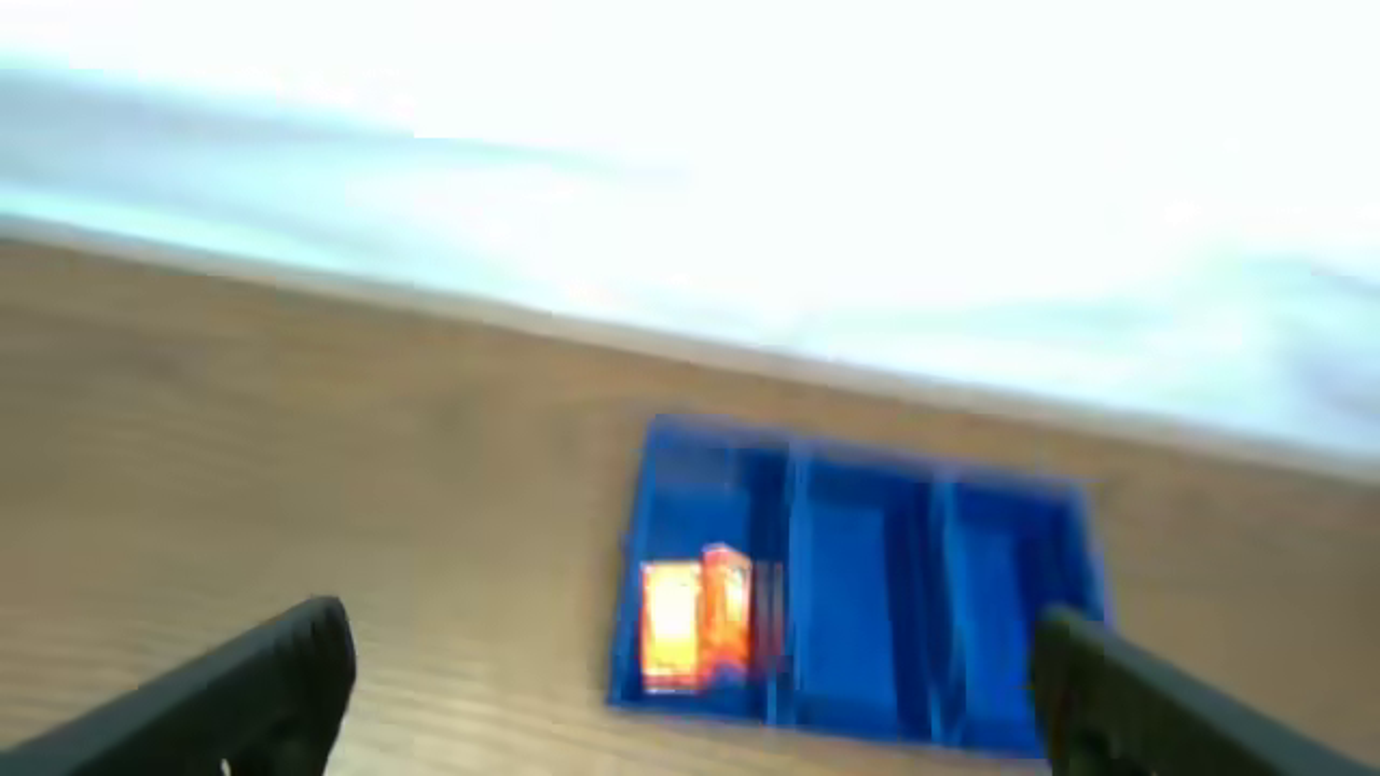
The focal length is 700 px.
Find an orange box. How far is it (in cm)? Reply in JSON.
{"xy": [669, 578], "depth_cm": 44.2}
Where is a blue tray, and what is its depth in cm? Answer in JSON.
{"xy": [917, 552], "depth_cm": 45.3}
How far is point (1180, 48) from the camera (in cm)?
32.3
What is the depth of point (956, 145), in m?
0.38
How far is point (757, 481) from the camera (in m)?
0.47
